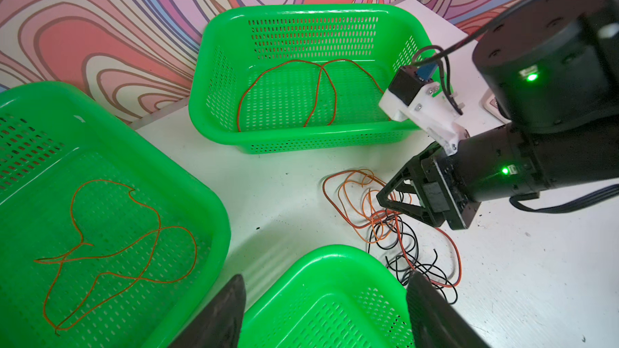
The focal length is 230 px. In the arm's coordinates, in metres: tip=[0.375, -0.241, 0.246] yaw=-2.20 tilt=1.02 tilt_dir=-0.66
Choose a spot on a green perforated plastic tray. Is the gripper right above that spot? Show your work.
Green perforated plastic tray: at (330, 316)
Where the gripper would land: (316, 303)
Gap right in the image: about 0.017 m
Gap up in the image: about -0.012 m
Image right, in the arm's axes = (cos(yaw), sin(yaw)) = (cos(-2.20), sin(-2.20)) = (-0.589, -0.808)
Image up, in the arm's axes = (-sin(yaw), cos(yaw)) = (0.808, -0.589)
Move = gap right * image right + gap up * image up = 0.017 * (-0.589, -0.808) + (-0.012) * (0.808, -0.589) = (-0.020, -0.007) m
New position = tip + move = (0.375, -0.241) + (-0.020, -0.007) = (0.355, -0.248) m
Length of the move = sqrt((-0.020)^2 + (-0.007)^2) = 0.021 m
Lined up (within 0.02 m)? 0.021 >= 0.02, so no
